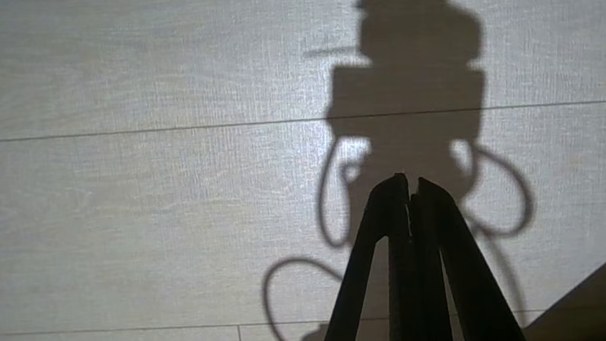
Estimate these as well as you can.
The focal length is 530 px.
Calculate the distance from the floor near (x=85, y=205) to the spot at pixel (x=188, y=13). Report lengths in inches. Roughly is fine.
8 inches
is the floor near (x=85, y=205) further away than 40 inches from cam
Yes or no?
no
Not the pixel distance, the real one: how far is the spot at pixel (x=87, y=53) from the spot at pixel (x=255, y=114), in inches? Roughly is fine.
6 inches
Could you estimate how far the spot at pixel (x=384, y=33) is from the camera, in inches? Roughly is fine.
18 inches
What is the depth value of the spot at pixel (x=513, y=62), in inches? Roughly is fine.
18 inches
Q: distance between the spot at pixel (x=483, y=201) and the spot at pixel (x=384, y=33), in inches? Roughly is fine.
7 inches
